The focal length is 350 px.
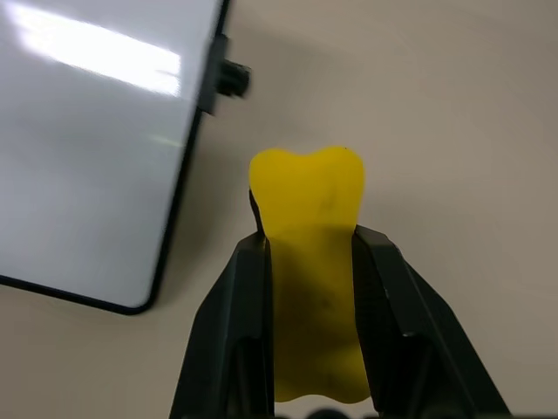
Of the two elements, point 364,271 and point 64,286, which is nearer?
point 364,271

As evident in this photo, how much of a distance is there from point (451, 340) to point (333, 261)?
36 mm

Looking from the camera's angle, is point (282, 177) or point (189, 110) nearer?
point (282, 177)

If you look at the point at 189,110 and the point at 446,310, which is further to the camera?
the point at 189,110

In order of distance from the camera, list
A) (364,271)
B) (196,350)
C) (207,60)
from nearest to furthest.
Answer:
(196,350)
(364,271)
(207,60)

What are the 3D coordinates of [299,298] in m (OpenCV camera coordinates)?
(0.007, 0.024, 0.092)

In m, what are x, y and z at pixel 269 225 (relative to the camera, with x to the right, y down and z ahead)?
(-0.001, 0.004, 0.092)

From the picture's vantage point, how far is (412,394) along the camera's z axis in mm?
65

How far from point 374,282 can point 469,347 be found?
0.83 inches

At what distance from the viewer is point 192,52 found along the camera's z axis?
15.2 cm

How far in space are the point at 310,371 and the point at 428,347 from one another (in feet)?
0.124

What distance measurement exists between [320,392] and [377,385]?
2.3cm

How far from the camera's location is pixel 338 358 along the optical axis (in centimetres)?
9.1

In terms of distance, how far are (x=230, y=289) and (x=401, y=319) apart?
1.30 inches

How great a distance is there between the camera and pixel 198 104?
0.504 ft

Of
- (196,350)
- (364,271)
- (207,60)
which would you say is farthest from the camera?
(207,60)

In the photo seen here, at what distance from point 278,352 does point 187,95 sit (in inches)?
4.63

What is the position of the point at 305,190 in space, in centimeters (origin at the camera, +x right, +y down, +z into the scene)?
(0.8, -0.5, 9.4)

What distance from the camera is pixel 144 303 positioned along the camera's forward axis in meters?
0.164

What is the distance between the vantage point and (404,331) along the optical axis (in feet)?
0.203

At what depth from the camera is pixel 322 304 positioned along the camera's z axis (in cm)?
9.2

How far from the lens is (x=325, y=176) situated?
96 millimetres

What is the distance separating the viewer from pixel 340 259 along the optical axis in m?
0.093
